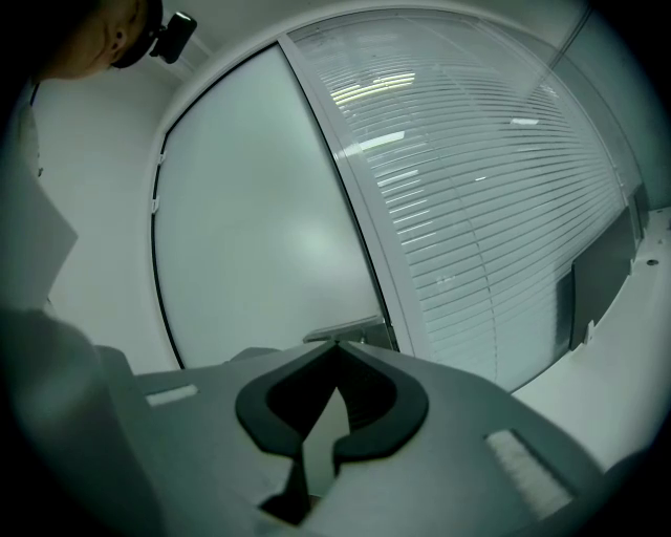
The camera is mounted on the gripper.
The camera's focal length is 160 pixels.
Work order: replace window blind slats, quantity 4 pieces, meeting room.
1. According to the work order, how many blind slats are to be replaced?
4 pieces
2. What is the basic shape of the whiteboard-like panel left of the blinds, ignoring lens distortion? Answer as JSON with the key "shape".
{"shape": "rectangle"}
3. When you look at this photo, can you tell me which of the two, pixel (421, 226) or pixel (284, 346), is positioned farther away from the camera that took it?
Pixel (284, 346)
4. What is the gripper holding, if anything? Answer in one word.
Nothing
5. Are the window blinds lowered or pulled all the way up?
The blinds are lowered over the window.
